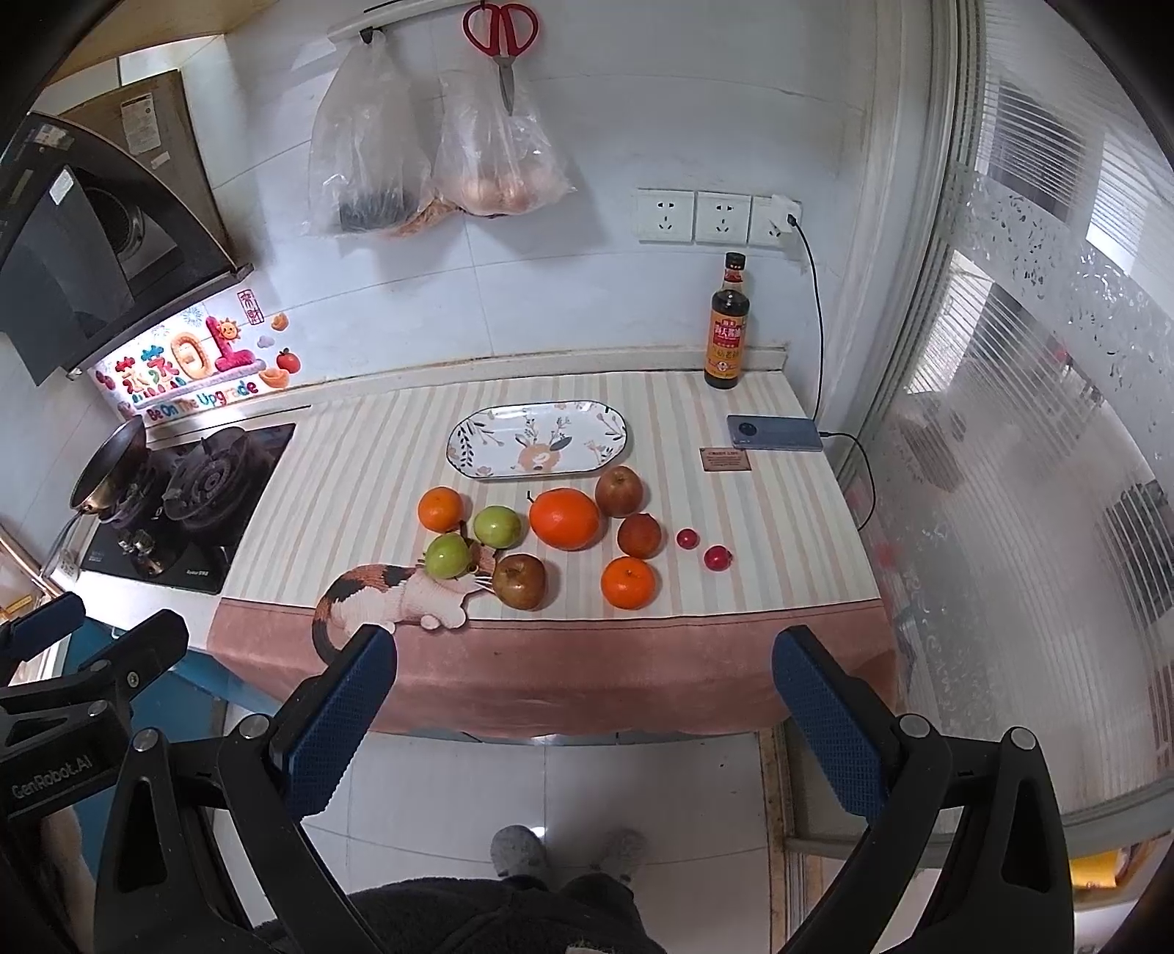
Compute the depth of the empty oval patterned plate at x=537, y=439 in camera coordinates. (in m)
Estimated at 0.695m.
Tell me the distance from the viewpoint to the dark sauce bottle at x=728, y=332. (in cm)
That's 66.9cm.
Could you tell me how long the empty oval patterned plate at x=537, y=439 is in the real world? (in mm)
Probably 279mm.
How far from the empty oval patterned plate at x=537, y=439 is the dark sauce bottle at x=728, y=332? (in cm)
~35.1cm
